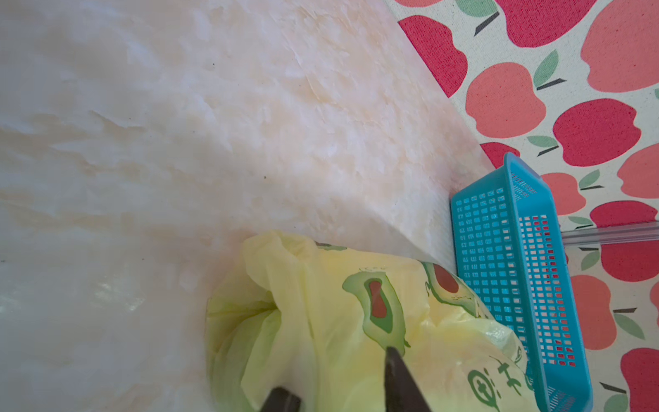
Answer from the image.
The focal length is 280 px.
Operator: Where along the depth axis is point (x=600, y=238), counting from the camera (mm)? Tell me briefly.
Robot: Point (x=600, y=238) lies at roughly 752 millimetres from the camera.
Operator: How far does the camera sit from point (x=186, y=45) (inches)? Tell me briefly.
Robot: Measured from the camera, point (x=186, y=45) is 8.6 inches away.
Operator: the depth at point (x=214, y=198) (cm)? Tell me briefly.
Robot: From the lens, point (x=214, y=198) is about 21.1 centimetres away.
